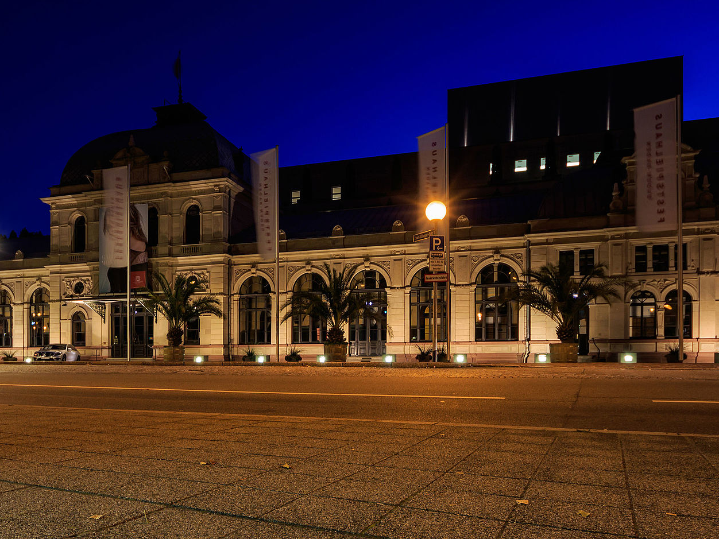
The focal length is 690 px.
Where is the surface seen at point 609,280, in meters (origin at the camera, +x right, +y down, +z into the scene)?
(14.31, 0.64, 40.89)

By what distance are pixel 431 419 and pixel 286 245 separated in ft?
123

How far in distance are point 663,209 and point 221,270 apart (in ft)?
92.7

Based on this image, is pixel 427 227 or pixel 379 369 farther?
pixel 427 227

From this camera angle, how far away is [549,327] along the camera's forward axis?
4237 centimetres

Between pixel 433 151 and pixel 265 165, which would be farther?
pixel 265 165

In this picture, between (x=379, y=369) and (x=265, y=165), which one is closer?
(x=379, y=369)

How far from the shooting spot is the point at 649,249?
41.1m

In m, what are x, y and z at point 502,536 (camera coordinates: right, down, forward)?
(1.02, 1.93, 5.10)

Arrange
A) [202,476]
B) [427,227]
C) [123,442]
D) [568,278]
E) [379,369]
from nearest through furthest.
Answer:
1. [202,476]
2. [123,442]
3. [379,369]
4. [568,278]
5. [427,227]

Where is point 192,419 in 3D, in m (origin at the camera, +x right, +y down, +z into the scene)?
(-2.86, 2.56, 11.56)

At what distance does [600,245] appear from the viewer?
4194 cm

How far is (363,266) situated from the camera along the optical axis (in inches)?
1838

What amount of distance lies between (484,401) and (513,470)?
7.50 meters

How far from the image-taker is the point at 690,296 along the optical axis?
4029cm

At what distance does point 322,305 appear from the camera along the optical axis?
4039 cm

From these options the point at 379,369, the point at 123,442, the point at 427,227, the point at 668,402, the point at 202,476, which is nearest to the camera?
the point at 202,476

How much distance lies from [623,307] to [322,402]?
99.7ft

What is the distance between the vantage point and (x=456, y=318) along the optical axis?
44245 mm

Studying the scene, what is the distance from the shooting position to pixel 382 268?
46.2 m

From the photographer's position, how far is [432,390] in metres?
17.7

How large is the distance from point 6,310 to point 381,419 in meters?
52.6

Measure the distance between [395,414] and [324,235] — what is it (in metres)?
38.3
